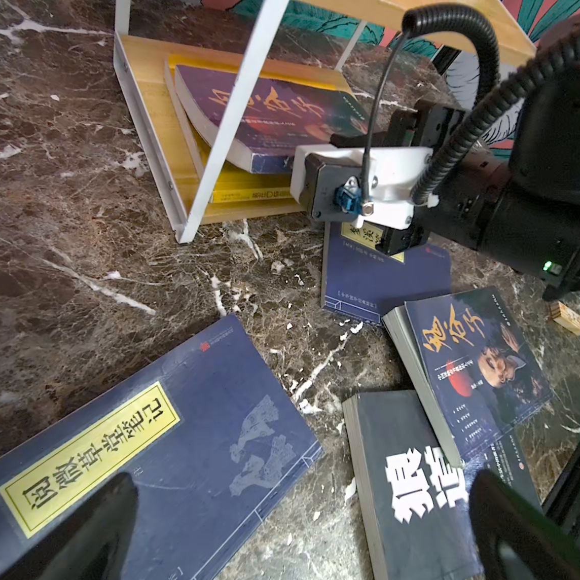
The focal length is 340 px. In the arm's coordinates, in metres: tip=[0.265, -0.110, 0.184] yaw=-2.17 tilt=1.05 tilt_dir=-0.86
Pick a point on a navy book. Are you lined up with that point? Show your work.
Navy book: pixel (150, 463)
Going straight down, the gripper lands at: (190, 502)
Offset right in the picture: about -0.029 m
Offset up in the picture: about 0.020 m
Picture right, in the arm's axes = (cos(yaw), sin(yaw)) = (cos(-2.17), sin(-2.17)) = (-0.564, -0.826)
Picture up, in the arm's axes = (-sin(yaw), cos(yaw)) = (0.826, -0.564)
Move = offset right * picture right + offset up * picture up = -0.029 * (-0.564, -0.826) + 0.020 * (0.826, -0.564) = (0.033, 0.013) m
Goal = tip + move = (0.265, -0.110) + (0.033, 0.013) = (0.298, -0.097) m
Distance to move = sqrt(0.033^2 + 0.013^2) = 0.035 m
Lined up (within 0.02 m)? 0.035 >= 0.02, so no
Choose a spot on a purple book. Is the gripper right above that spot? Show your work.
Purple book: pixel (261, 120)
Going straight down, the gripper lands at: (190, 502)
Offset right in the picture: about 0.005 m
Offset up in the picture: about 0.269 m
Picture right, in the arm's axes = (cos(yaw), sin(yaw)) = (cos(-2.17), sin(-2.17)) = (-0.564, -0.826)
Picture up, in the arm's axes = (-sin(yaw), cos(yaw)) = (0.826, -0.564)
Move = offset right * picture right + offset up * picture up = 0.005 * (-0.564, -0.826) + 0.269 * (0.826, -0.564) = (0.219, -0.156) m
Goal = tip + move = (0.265, -0.110) + (0.219, -0.156) = (0.484, -0.266) m
Distance to move = sqrt(0.219^2 + (-0.156)^2) = 0.269 m
Lined up (within 0.02 m)? 0.269 >= 0.02, so no
